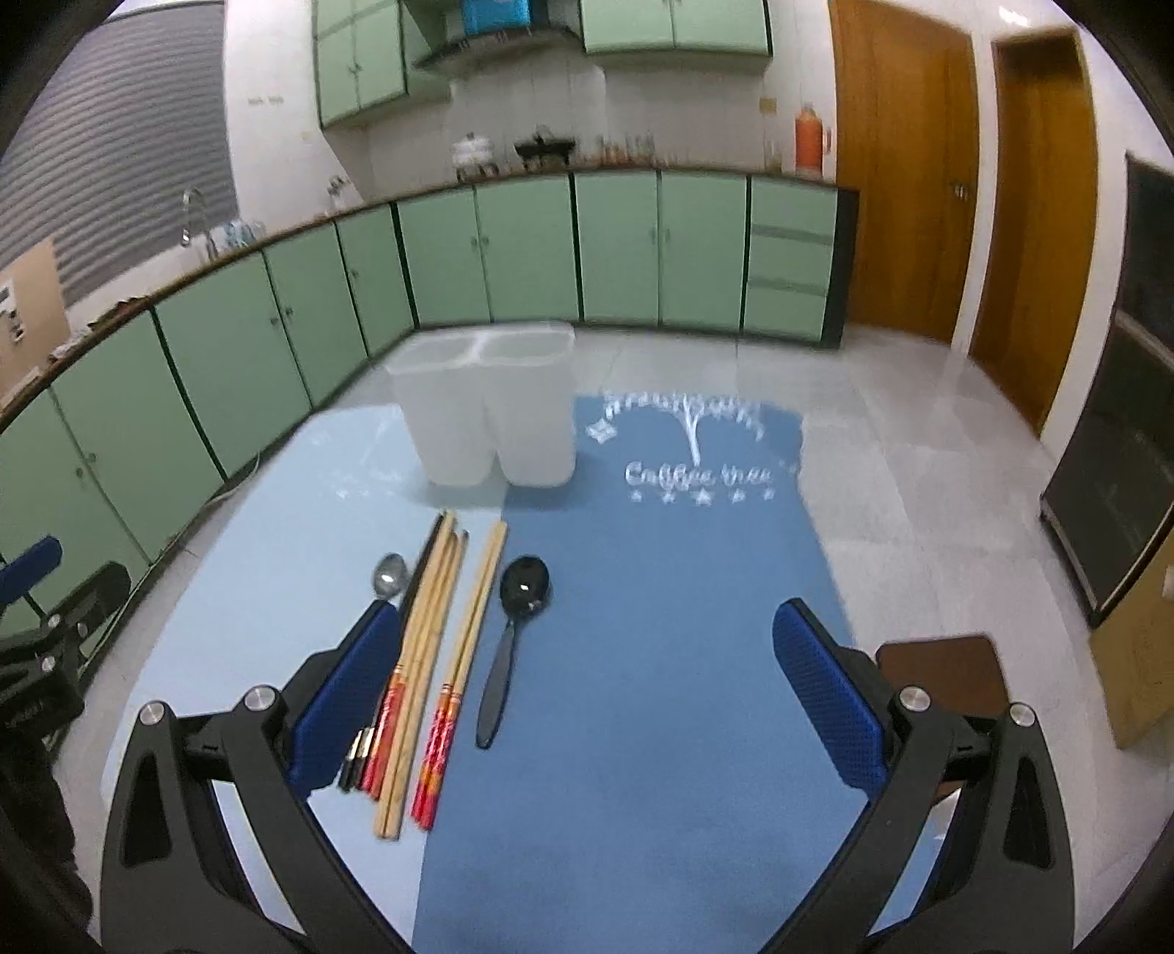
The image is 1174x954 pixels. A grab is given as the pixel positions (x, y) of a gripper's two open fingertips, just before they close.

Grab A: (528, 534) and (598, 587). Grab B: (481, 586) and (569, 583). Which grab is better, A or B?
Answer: B

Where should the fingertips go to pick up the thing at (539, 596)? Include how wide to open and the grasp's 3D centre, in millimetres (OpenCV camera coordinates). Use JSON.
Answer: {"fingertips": [[486, 590], [564, 586]], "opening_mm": 56, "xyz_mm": [-44, 76, 307]}

